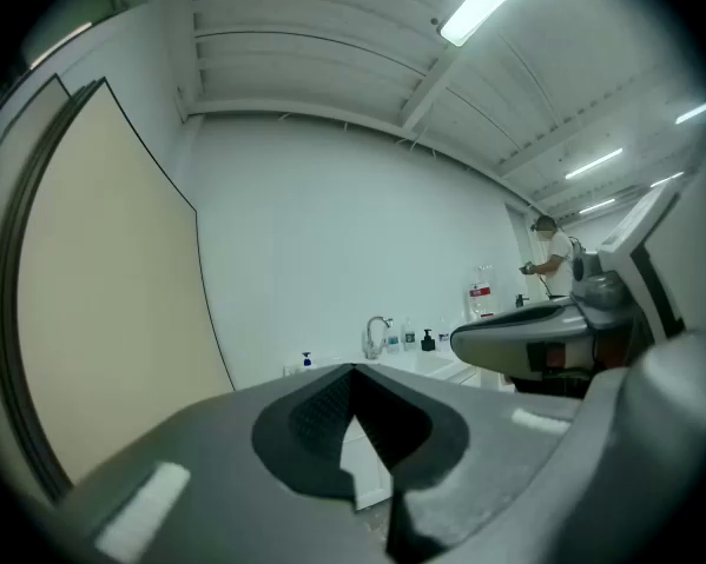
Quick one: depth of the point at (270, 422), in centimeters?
Around 4.9 cm.
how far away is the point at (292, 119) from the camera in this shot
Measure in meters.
Roughly 1.186 m.
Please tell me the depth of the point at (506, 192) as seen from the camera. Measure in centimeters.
About 262.5 cm.
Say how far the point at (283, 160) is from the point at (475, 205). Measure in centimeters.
About 229.0 cm.
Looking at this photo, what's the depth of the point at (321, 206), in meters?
It's roughly 1.155 m from the lens.
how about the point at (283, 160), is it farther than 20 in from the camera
yes
